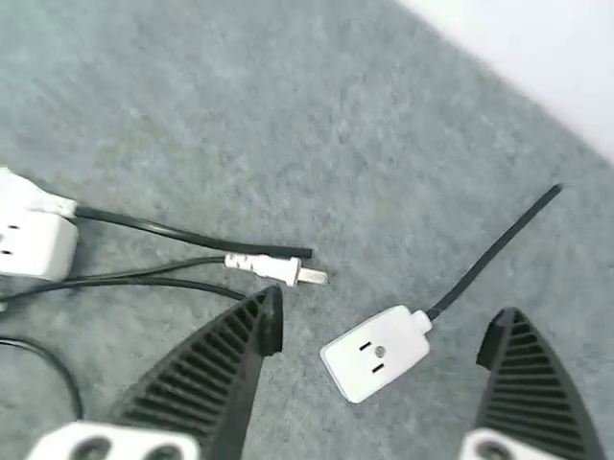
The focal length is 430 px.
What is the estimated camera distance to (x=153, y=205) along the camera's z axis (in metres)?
0.234

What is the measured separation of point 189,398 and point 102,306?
160 mm

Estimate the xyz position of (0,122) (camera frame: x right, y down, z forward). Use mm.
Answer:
(-170, -58, 233)

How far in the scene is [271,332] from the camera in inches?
4.52

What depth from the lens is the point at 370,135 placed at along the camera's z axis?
0.263m

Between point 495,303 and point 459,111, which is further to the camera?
point 459,111

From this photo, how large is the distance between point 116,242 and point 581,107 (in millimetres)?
288

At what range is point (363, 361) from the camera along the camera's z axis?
8.32 inches

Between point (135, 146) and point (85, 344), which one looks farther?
point (135, 146)

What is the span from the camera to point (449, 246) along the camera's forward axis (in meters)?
0.254

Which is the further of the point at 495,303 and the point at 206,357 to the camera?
the point at 495,303

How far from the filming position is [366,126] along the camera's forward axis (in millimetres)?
264

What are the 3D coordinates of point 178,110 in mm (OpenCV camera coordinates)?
(-79, -69, 249)

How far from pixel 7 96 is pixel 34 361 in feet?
0.471

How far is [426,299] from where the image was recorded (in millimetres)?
244

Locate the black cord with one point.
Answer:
(491,253)

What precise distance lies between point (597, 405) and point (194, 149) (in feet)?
0.883

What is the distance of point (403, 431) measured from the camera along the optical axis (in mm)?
225

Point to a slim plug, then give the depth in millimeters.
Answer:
(273, 269), 217 millimeters
